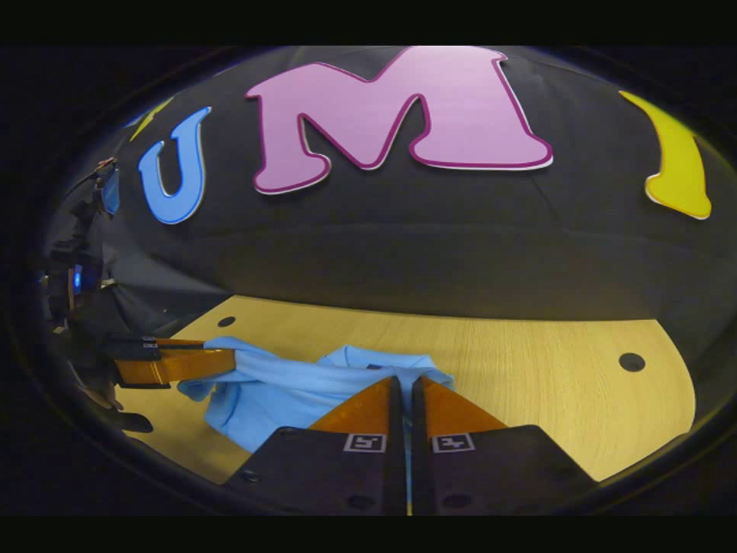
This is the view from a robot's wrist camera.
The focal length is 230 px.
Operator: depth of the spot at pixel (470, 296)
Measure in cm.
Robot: 36.4
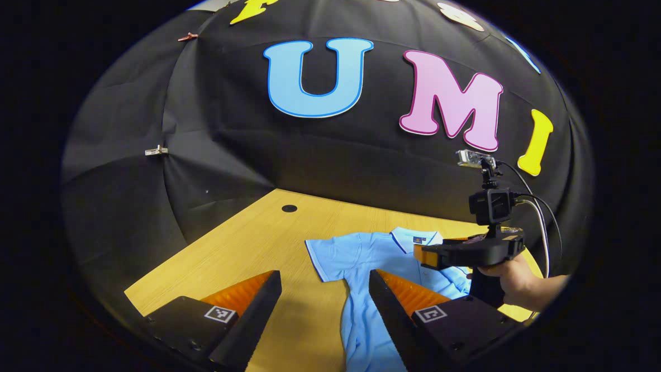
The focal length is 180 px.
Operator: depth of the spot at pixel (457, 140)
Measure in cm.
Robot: 41.1
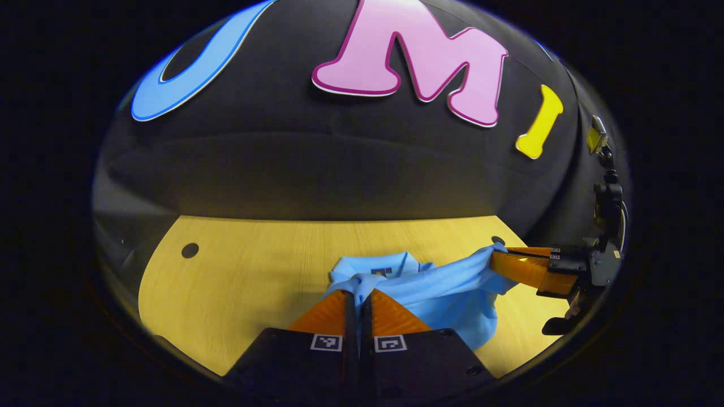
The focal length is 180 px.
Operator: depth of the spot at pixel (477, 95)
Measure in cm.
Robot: 21.6
